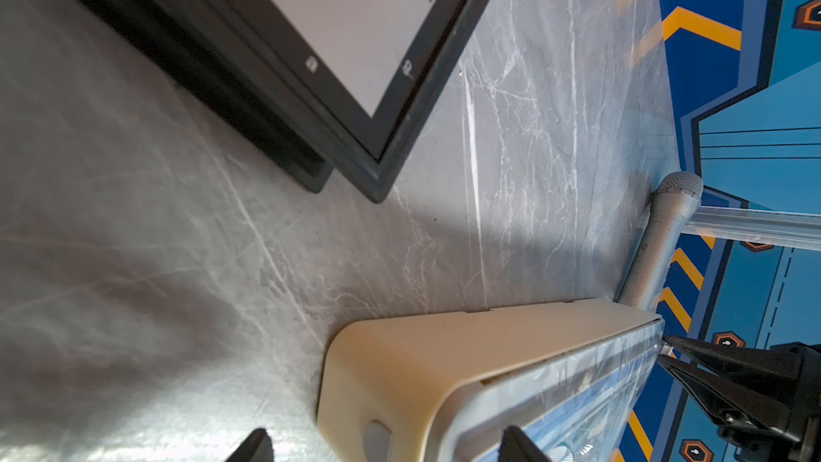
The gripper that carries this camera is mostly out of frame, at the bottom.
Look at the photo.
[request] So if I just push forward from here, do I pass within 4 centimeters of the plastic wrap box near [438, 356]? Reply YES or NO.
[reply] YES
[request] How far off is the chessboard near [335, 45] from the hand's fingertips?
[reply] approximately 9.8 centimeters
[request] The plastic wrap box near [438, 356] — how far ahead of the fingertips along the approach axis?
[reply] approximately 2.6 centimeters
